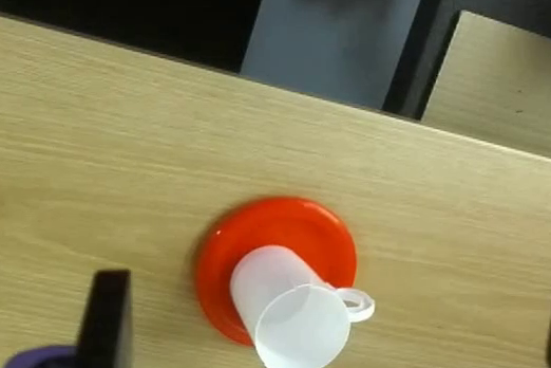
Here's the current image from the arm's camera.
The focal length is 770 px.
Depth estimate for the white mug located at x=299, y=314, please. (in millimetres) Approximately 552 millimetres.
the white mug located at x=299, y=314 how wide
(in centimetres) I'd put it at 9.9 centimetres.
